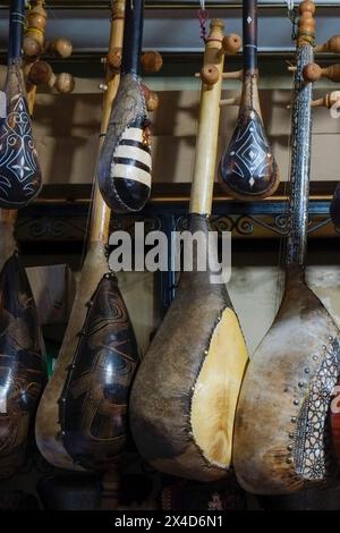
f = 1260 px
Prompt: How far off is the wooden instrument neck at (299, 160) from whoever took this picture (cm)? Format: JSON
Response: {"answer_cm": 241.3}

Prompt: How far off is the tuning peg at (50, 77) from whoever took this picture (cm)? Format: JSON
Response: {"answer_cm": 245.7}

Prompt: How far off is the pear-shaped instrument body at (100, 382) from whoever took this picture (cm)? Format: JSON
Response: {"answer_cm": 226.6}

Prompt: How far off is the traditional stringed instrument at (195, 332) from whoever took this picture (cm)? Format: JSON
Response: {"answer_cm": 225.7}

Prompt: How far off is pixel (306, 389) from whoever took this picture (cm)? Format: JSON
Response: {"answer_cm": 218.6}

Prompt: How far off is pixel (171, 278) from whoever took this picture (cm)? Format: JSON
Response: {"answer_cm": 261.8}

